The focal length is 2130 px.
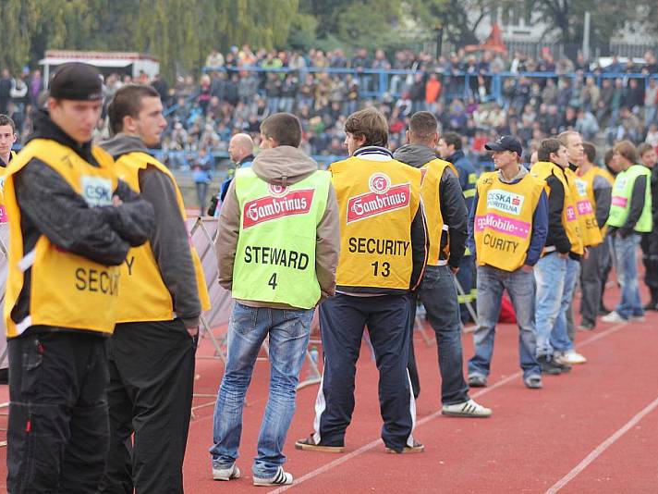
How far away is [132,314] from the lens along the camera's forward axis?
29.3 feet

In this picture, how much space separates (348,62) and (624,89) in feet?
36.2

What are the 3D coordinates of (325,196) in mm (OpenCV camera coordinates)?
(-17, -269, 11386)

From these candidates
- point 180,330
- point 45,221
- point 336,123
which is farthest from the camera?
point 336,123

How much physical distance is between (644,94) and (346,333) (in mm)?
43401

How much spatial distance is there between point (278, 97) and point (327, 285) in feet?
166

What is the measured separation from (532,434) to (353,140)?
3026 millimetres

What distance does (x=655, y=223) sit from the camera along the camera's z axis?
2816cm

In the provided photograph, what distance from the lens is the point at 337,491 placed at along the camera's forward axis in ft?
38.5

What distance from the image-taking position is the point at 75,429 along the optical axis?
25.4ft

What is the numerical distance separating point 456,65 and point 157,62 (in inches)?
467

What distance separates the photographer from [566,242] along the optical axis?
18805mm

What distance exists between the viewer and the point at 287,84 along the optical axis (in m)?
62.0

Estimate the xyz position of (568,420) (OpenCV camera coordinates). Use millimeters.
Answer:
(1784, 1289, 15839)

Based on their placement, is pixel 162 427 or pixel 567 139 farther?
pixel 567 139

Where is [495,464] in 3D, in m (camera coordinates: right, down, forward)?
(1.03, 1.34, 13.13)

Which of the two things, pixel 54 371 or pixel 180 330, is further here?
pixel 180 330

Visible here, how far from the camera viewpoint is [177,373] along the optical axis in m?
9.06

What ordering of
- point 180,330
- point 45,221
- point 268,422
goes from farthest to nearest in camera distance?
point 268,422 > point 180,330 > point 45,221

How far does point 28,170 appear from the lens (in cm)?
738

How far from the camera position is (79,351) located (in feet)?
24.9

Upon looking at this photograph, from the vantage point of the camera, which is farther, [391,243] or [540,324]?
[540,324]

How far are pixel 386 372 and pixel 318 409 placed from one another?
534 mm
